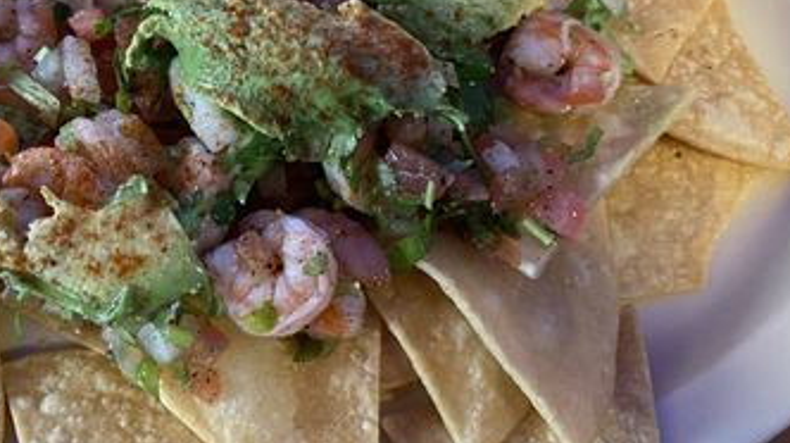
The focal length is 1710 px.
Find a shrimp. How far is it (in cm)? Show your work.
Position in the image: (274, 275)
Edge pixels: (215, 284), (336, 263)
Span in the image = sqrt((336 - 215)^2 + (284 - 263)^2) = 123 px
True span ≈ 2.7 cm
Distance = focal length * true span / span in the image = 1710 * 2.7 / 123 = 37.5 cm
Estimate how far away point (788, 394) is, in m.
0.386
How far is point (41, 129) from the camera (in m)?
0.412
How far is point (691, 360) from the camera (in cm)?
39.6
